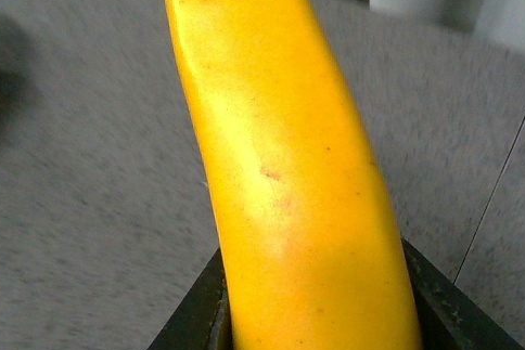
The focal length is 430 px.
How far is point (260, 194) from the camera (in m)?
0.073
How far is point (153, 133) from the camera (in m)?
0.314
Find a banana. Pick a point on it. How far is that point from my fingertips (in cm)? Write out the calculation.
Where the fingertips would meet: pixel (295, 250), depth: about 10.0 cm
Banana: pixel (283, 170), depth: about 7.4 cm
Ahead = object depth - fingertip depth = 7.4 - 10.0 = -2.6 cm
Right of the fingertips: about -0.4 cm
Down from the fingertips: about -2.0 cm
Total distance = sqrt(ahead^2 + right^2 + down^2) = sqrt((-2.6)^2 + (-0.4)^2 + (-2.0)^2) = 3.3 cm
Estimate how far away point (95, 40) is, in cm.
38.7
